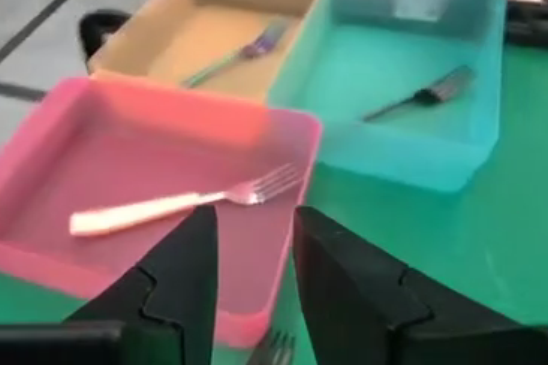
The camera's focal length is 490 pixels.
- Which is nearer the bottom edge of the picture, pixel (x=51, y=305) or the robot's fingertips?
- Pixel (x=51, y=305)
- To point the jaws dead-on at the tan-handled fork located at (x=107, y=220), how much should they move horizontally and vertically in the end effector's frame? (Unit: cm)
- Left: 9.8 centimeters / down: 14.6 centimeters
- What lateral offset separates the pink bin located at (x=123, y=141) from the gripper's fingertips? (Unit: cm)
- Left: 9.9 centimeters
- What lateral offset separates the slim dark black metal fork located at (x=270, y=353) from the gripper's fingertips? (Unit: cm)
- Right: 3.0 centimeters
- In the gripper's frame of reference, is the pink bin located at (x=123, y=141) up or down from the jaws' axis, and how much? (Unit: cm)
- Down: 11.1 centimeters
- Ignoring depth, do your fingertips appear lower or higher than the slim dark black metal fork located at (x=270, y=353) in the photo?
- Higher
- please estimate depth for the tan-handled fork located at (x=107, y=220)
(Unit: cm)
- Roughly 41.1 centimeters
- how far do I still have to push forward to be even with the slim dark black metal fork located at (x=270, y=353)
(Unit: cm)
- Roughly 16.6 centimeters
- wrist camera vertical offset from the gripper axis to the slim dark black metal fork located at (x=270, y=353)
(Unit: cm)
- Down: 19.3 centimeters
